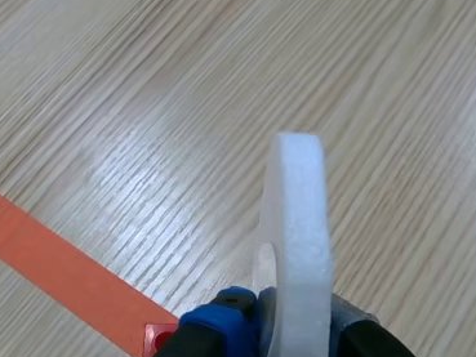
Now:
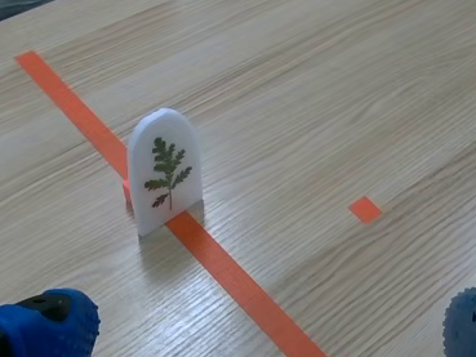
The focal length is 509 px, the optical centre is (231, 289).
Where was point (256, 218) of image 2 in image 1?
hidden
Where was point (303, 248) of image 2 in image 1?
out of view
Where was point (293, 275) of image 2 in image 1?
out of view
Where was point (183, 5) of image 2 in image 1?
out of view
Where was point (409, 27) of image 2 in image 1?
out of view
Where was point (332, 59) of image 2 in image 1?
out of view
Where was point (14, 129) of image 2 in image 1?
out of view
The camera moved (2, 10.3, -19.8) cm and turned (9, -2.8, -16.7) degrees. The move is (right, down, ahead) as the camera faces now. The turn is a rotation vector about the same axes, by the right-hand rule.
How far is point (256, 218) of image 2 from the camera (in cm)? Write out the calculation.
In image 1: hidden, so can't triangulate
Depth by eye ≈ 37.9 cm
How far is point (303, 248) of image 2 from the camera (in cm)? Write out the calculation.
In image 1: out of view, so can't triangulate
Depth by eye ≈ 36.5 cm
